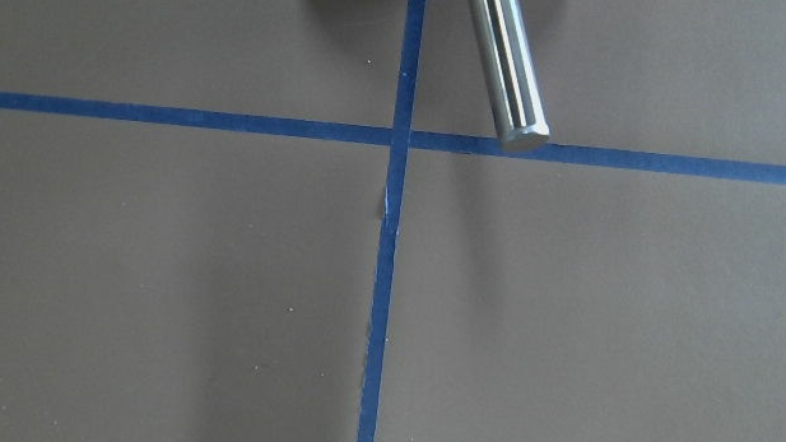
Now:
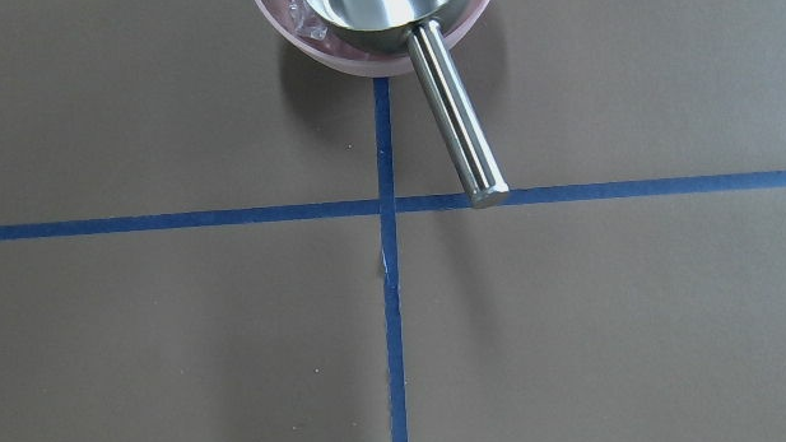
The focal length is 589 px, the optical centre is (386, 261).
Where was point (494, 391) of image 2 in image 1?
[483, 365]
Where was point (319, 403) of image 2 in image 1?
[287, 345]
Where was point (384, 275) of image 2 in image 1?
[383, 217]
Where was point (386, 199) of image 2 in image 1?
[400, 130]
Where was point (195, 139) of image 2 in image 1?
[193, 24]
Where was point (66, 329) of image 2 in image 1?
[20, 217]
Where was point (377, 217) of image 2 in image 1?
[387, 149]
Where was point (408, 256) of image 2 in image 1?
[414, 199]
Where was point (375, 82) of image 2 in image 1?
out of view
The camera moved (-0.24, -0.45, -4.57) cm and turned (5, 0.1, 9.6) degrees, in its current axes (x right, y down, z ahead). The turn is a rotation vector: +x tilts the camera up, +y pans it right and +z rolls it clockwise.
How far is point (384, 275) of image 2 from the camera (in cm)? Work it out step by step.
Same point in image 1: (383, 217)
Lens distortion: small
Without the rotation = (383, 217) rotated by (-5, -0.1, -9.6) degrees = (379, 269)
Disparity in y = 269 - 275 = -6 px, too small to triangulate
Estimated depth: about 38.0 cm
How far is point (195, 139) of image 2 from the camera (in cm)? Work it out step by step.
Same point in image 1: (193, 24)
Lens distortion: small
Without the rotation = (193, 24) rotated by (-5, -0.1, -9.6) degrees = (166, 116)
Disparity in x = 166 - 195 = -29 px
Pixels from centre = 166 - 386 = -220 px
Depth = (focal length * move right - pixels from centre * move ahead) / disparity = (589 * (-0.24) - (-220) * (-4.57)) / (-29) = (-141.36 - 1005.4) / (-29) = -1146.76 / (-29) = 39.5 cm
